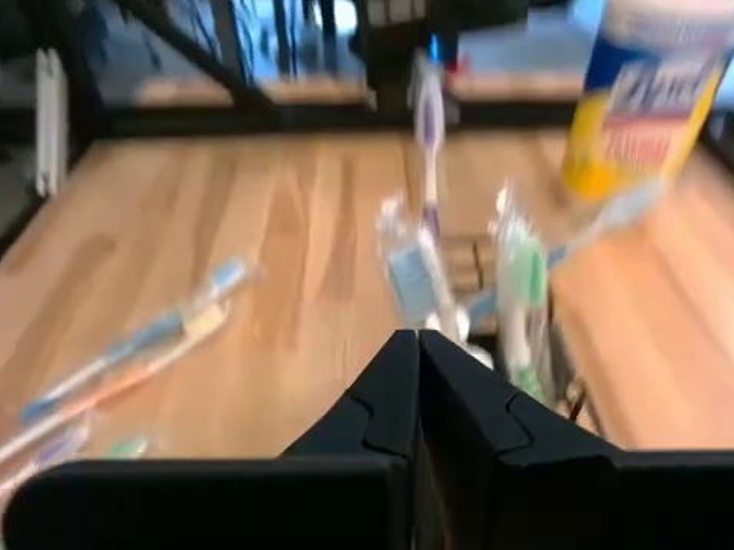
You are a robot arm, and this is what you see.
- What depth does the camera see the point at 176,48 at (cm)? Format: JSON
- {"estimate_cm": 53.0}
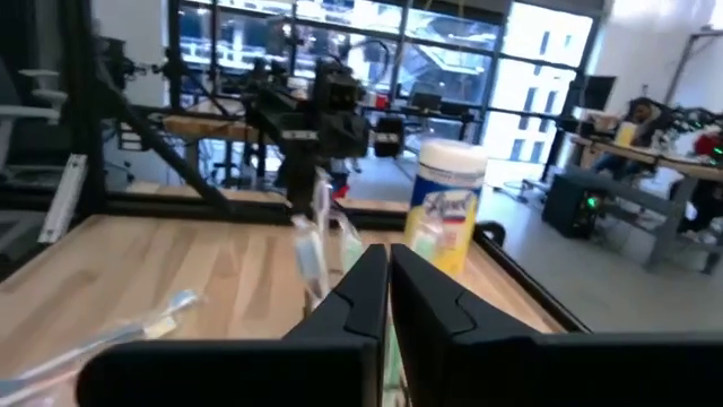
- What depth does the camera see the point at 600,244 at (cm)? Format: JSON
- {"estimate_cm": 304.6}
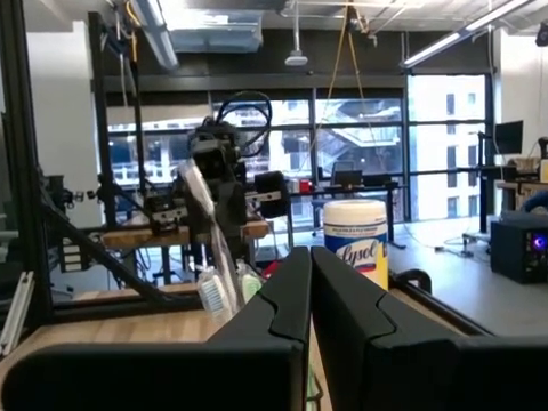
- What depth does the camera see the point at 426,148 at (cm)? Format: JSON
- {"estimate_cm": 502.1}
